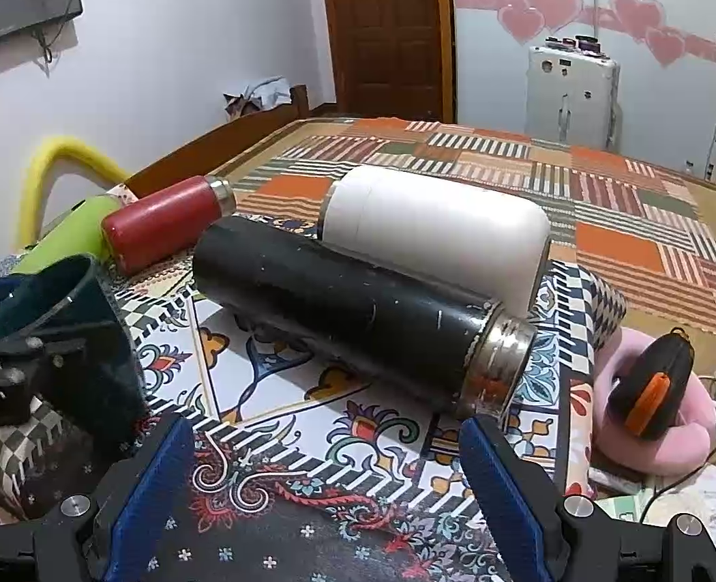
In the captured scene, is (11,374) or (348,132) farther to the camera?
(348,132)

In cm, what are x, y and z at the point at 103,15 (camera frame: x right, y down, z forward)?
(-91.9, -106.5, 112.0)

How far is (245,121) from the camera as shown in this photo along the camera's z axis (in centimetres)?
118.1

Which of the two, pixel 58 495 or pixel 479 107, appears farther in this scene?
pixel 479 107

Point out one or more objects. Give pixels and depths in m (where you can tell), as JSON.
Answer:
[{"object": "pink cushion", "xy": [697, 419]}, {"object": "cup", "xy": [91, 333], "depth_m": 0.158}]

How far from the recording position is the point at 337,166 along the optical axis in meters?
1.040

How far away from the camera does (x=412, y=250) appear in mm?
239

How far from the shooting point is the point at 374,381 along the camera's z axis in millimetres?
238

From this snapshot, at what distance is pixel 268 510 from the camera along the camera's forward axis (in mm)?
174

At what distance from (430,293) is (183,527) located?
16.2 cm

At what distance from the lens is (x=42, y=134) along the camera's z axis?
1.054 metres

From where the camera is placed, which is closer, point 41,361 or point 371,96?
point 41,361

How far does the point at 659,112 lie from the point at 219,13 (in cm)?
220.8

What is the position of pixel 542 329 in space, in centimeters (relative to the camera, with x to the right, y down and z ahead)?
(12.4, 2.4, 26.4)

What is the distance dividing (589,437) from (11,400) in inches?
10.44

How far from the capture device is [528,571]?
6.7cm

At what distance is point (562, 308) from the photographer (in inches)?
10.96

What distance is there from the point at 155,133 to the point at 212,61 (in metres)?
0.520
